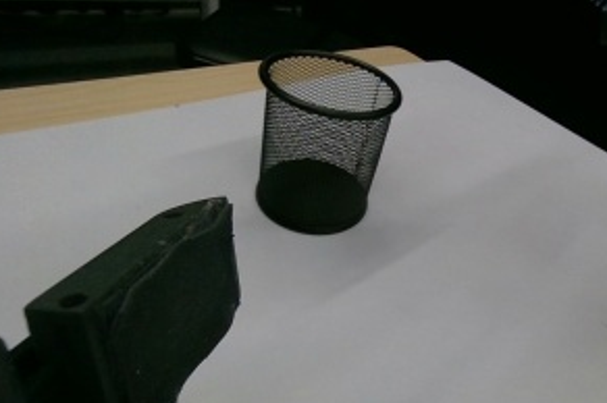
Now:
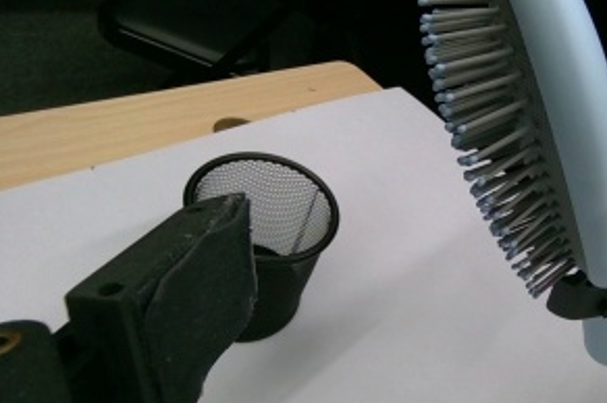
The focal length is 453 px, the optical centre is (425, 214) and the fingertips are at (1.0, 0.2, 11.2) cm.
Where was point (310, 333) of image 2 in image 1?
[378, 232]
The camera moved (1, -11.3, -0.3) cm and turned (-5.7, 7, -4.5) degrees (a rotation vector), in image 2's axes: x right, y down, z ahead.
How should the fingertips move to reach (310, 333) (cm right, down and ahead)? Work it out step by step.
Same point in image 1: (378, 232)
Lens distortion: small
Corrected for the turn = (378, 232) rotated by (5.7, -7, 4.5) degrees = (321, 181)
Shift in y = 181 - 333 = -152 px
Pixels from centre = 181 - 214 = -33 px
Depth = (focal length * move down - pixels from centre * move ahead) / shift = (453 * (-11.3) - (-33) * (-0.3)) / (-152) = (-5118.9 - 9.9) / (-152) = -5128.8 / (-152) = 33.7 cm
Right of the camera = (x - centre x) * depth / focal length = (310 - 425) * 33.7 / 453 = -8.6 cm
Down from the camera = (y - centre y) * depth / focal length = (333 - 214) * 33.7 / 453 = 8.9 cm
From the fingertips = (right, down, depth) - fingertips = (-8.6, 8.9, 33.7) - (1.0, 0.2, 11.2) = (-9.6, 8.7, 22.5) cm
Would closing now pinch that exact spot? no
